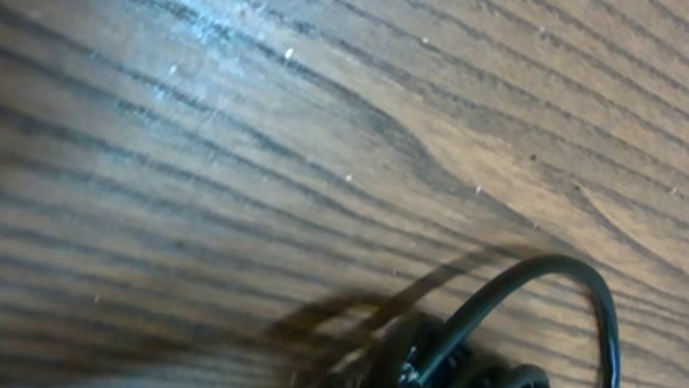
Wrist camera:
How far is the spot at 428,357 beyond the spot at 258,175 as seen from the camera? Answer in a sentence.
The spot at 428,357 is farther by 21 mm.
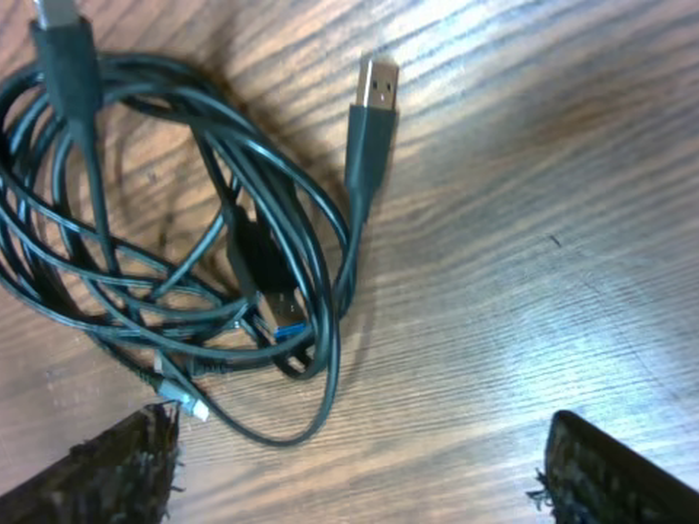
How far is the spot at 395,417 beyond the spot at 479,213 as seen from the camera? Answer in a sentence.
The spot at 395,417 is farther by 48 mm.
